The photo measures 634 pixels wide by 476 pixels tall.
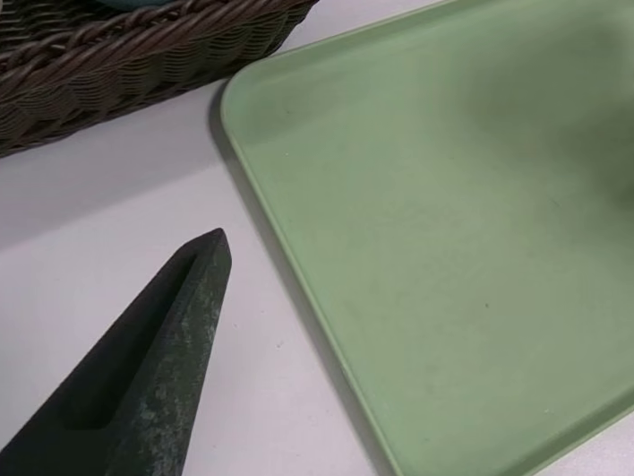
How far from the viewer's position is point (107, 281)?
31.2 cm

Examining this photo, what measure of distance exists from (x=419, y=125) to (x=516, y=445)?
0.625ft

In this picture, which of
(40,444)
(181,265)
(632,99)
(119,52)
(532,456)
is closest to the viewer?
(40,444)

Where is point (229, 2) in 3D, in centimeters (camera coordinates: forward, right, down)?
(25.5, -3.5, -9.8)

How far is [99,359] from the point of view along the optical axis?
0.09 meters

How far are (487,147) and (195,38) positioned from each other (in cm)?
17.6

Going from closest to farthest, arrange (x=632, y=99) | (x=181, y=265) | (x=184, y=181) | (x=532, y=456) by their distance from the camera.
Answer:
(x=181, y=265)
(x=532, y=456)
(x=184, y=181)
(x=632, y=99)

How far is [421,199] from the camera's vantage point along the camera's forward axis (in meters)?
0.33

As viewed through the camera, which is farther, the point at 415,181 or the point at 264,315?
the point at 415,181

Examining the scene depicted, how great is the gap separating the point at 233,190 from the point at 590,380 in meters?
0.22

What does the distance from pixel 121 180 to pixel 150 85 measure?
5.4 centimetres

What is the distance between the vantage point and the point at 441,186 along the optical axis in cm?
33.3

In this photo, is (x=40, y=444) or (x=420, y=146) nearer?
(x=40, y=444)

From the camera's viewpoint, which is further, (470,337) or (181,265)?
(470,337)

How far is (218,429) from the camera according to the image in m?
0.29

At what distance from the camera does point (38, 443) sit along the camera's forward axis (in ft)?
0.25

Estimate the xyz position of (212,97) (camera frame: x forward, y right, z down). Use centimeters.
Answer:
(35.1, -5.8, -8.1)

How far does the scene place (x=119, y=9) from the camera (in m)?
0.34

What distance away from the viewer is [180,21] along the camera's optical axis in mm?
251

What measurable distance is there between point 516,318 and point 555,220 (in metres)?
0.07

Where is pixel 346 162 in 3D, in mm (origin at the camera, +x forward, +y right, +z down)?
(336, 18, -43)

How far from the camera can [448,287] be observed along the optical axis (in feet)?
1.02

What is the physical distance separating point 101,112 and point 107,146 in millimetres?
20
